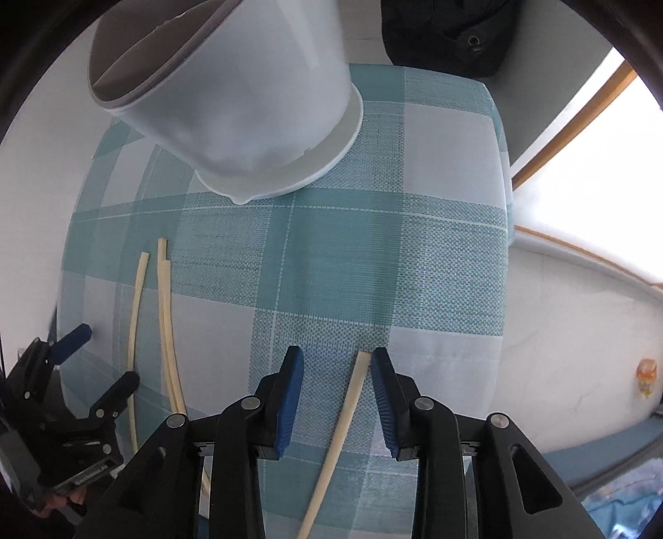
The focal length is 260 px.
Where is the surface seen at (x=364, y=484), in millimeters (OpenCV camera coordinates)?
(14, 121, 123)

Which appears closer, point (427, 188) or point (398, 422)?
point (398, 422)

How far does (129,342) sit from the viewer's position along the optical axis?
0.156 meters

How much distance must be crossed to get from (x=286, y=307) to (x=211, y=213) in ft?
0.279

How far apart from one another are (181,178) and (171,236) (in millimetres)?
49

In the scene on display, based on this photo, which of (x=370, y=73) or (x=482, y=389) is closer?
(x=482, y=389)

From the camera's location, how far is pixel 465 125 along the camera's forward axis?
0.443 ft

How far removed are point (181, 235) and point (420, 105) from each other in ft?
0.632

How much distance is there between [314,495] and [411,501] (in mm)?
63

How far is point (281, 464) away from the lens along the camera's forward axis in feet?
0.431

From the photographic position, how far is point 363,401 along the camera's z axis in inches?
5.06

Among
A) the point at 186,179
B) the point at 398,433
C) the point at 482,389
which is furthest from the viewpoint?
the point at 186,179

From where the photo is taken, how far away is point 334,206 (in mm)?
141

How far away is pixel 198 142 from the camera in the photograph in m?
0.091

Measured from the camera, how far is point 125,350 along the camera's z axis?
6.24 inches

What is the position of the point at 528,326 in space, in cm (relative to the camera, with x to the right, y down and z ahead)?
(52.6, 10.9, 57.2)

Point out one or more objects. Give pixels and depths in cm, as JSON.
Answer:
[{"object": "bench", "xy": [435, 249], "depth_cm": 13.2}]

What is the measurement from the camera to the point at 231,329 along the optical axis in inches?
5.65
